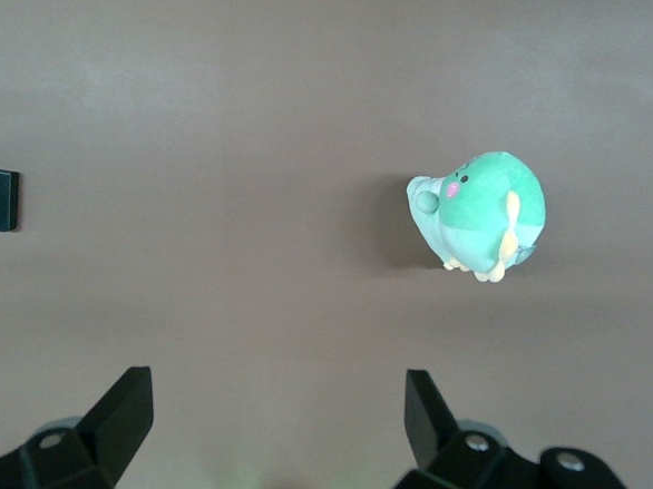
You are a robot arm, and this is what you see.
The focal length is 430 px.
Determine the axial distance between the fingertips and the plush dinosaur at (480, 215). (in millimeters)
Around 261 mm forward.
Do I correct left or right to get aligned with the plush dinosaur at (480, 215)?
Right, as far as I can tell.
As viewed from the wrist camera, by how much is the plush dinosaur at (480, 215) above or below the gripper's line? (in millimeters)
37 mm up.
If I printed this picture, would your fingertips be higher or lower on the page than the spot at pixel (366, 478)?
The fingertips are higher in the picture.
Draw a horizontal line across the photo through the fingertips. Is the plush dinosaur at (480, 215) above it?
Yes.
